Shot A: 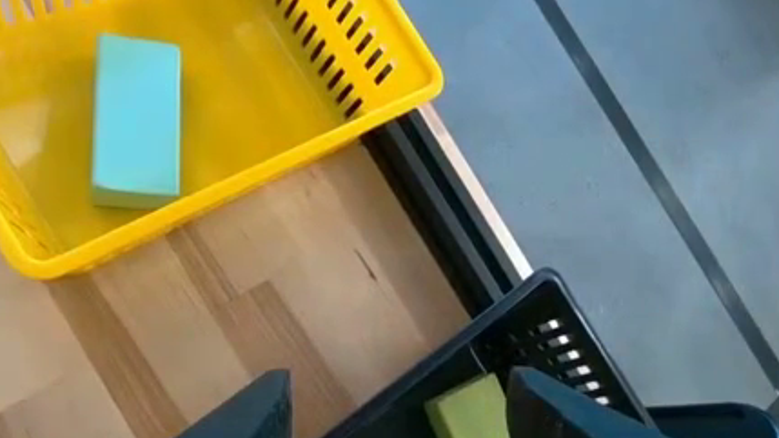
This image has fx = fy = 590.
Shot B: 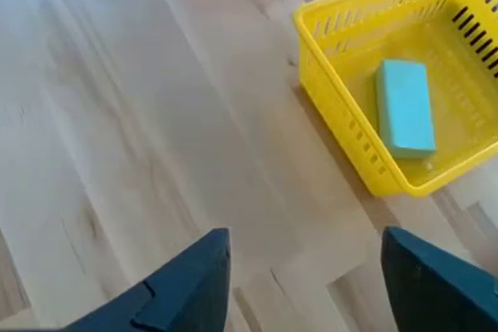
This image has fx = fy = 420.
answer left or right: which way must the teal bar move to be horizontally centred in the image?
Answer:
Left
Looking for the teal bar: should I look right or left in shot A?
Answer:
Left
